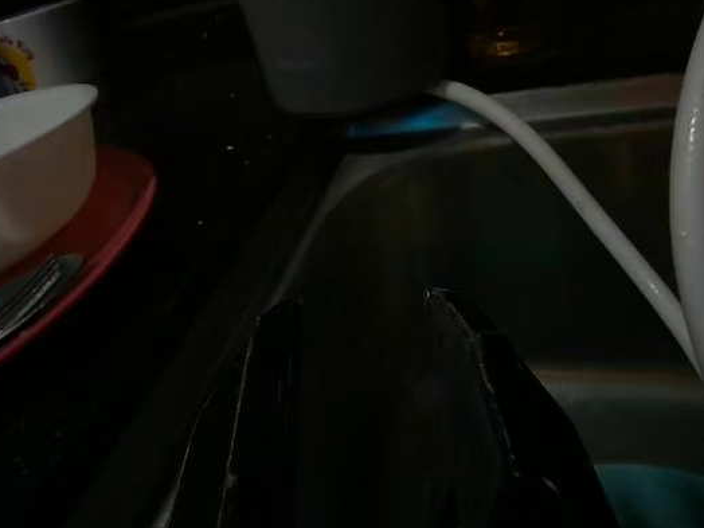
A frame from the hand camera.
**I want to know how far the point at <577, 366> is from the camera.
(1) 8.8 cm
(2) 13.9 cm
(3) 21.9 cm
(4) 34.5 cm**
4

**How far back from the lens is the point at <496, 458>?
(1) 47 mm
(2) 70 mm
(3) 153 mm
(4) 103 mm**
2

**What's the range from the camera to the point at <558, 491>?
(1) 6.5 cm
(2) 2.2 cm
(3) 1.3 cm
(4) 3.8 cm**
1

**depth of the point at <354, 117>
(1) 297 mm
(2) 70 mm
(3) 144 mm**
1

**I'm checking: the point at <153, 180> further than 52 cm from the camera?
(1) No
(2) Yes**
1

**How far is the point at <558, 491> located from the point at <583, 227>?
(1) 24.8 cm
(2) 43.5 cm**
1

